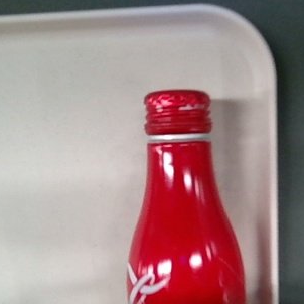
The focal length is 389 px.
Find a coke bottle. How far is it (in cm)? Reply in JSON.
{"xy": [184, 271], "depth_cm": 16.0}
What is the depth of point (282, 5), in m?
0.188
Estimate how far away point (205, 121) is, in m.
0.170
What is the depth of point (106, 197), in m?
0.204
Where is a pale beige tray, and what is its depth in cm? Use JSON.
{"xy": [12, 202], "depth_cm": 20.7}
